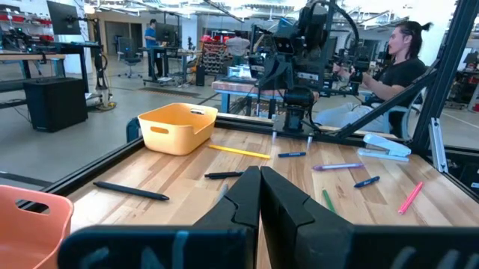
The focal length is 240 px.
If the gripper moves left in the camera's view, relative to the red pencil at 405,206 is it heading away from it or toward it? away from it
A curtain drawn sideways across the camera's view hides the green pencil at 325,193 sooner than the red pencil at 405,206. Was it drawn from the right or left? left
